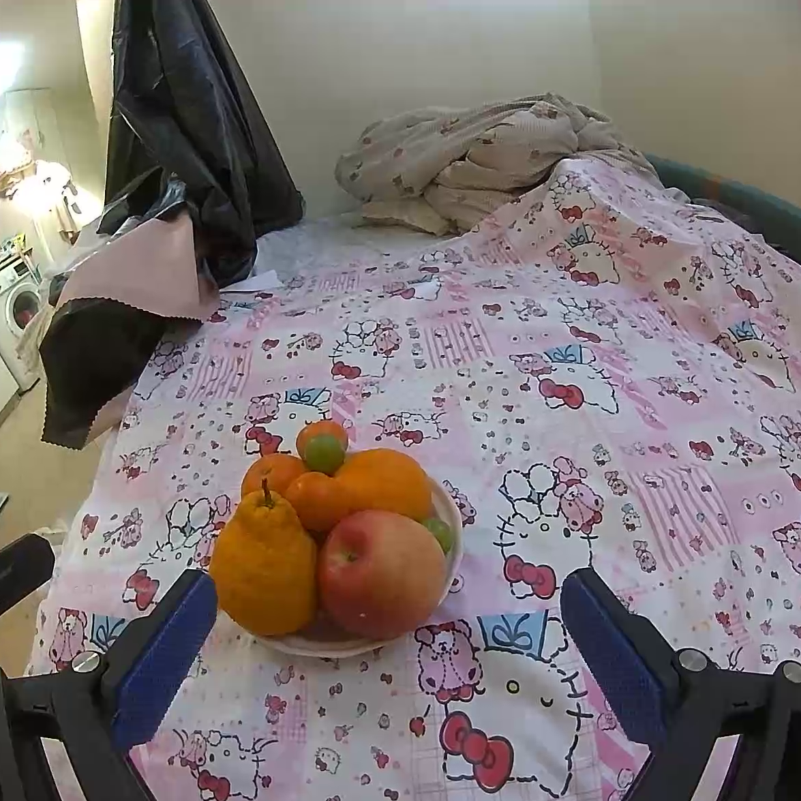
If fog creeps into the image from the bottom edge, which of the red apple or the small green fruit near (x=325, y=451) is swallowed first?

the red apple

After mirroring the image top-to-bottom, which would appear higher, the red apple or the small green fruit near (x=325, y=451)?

the red apple

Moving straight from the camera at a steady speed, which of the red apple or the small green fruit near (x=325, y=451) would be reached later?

the small green fruit

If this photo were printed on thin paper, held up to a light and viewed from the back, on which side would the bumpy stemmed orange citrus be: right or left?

right

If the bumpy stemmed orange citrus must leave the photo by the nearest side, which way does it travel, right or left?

left

